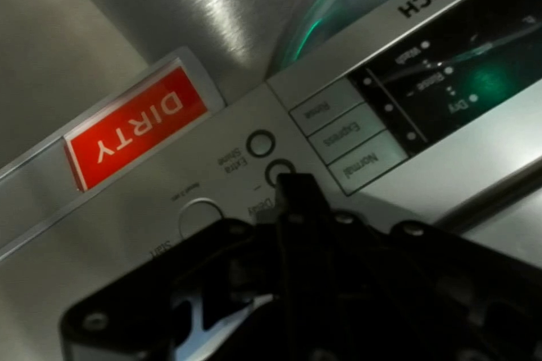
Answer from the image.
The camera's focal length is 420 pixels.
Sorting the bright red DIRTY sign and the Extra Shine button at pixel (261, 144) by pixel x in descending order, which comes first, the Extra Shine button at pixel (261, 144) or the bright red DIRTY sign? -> the Extra Shine button
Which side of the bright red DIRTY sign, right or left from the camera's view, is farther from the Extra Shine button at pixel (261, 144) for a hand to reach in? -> left
